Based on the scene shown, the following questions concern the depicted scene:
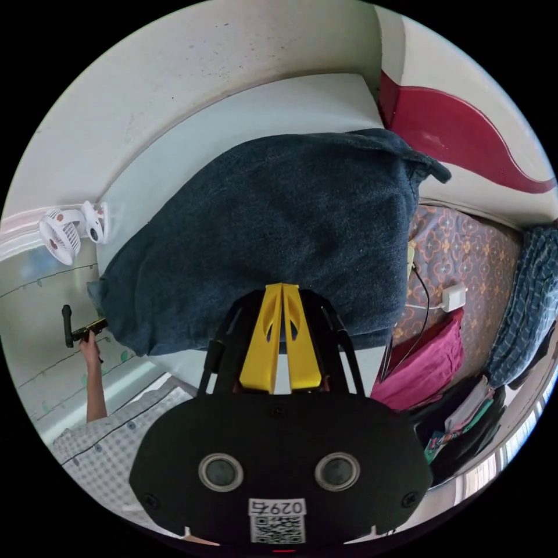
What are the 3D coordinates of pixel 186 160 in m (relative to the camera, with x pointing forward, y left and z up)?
(0.228, 0.178, 0.232)

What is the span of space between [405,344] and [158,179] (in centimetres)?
81.5

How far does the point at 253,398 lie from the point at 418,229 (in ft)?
1.727

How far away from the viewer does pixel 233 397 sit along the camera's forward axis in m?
0.048

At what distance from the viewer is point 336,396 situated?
1.84 inches

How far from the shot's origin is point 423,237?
0.339 meters

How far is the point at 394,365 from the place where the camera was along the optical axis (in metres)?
0.408

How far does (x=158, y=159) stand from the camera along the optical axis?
243mm

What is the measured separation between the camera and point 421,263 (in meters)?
0.360

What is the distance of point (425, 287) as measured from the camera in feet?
1.187

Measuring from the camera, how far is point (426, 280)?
14.27 inches

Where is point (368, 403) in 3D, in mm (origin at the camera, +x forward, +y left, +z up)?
(43, -31, -43)

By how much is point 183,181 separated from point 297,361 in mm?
343

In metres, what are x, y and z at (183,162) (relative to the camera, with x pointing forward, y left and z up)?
(0.230, 0.185, 0.231)

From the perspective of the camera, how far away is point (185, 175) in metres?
0.236
